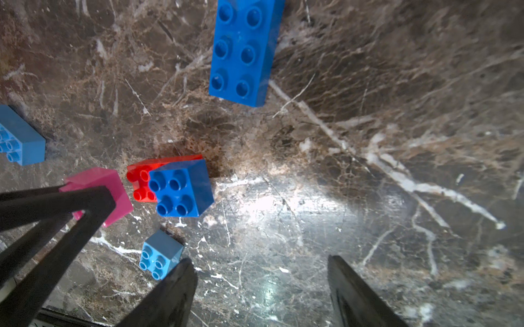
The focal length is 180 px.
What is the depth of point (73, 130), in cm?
19.2
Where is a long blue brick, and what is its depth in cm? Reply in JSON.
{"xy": [244, 51], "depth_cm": 9.9}
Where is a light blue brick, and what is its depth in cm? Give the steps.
Location: (160, 254)
Opposite edges: (147, 270), (172, 238)
Apparent size = sqrt((172 - 147)**2 + (270 - 238)**2) = 41 px
Physical size ~ 3.9 cm
Depth = focal length * physical size / apparent size = 180 * 3.9 / 41 = 17.1 cm
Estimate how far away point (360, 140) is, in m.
0.114
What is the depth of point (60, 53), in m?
0.168
